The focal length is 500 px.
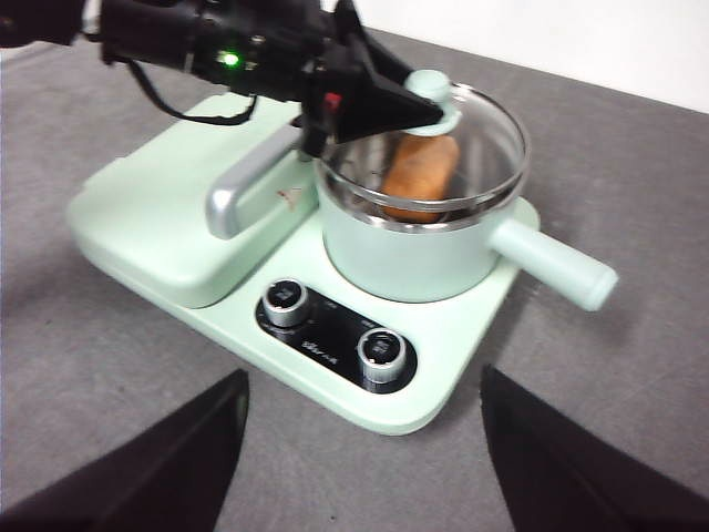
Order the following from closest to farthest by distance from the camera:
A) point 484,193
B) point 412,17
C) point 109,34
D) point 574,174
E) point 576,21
1. point 109,34
2. point 484,193
3. point 574,174
4. point 576,21
5. point 412,17

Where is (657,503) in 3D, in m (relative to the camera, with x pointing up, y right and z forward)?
(-0.032, 0.040, 0.068)

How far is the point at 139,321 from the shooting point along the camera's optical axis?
44.8 cm

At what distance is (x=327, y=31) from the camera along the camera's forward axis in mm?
314

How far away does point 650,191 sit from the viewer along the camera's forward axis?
1.768ft

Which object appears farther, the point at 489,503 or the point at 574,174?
the point at 574,174

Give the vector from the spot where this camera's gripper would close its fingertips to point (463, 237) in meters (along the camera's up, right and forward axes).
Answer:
(0.048, 0.067, 0.213)

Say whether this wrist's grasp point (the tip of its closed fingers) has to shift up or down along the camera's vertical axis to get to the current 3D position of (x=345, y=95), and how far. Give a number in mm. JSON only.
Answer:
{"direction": "up", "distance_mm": 135}

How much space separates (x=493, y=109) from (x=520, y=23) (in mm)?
385

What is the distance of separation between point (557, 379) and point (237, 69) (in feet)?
1.074

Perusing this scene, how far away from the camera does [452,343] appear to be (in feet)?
1.192

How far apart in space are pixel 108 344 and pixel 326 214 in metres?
0.229

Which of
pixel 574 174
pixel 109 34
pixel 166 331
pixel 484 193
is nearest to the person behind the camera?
pixel 109 34

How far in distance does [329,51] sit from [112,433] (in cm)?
31.9

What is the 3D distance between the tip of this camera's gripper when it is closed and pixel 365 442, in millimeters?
270

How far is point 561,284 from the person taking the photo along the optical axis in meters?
0.328

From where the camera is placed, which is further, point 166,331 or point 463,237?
point 166,331

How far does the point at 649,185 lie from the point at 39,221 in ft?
2.155

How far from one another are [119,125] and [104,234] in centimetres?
31.2

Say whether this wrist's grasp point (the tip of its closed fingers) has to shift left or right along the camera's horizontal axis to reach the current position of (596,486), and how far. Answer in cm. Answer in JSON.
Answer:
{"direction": "right", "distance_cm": 3.3}

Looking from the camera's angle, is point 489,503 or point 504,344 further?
point 504,344

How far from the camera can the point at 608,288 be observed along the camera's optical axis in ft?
1.033

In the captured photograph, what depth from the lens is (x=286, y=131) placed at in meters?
0.415

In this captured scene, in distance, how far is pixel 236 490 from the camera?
35.4 cm

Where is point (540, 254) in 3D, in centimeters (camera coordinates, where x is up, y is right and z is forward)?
(0.7, 11.8, 33.5)

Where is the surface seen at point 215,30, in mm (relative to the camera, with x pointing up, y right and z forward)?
(131, -82, 280)

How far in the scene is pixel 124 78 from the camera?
0.722 m
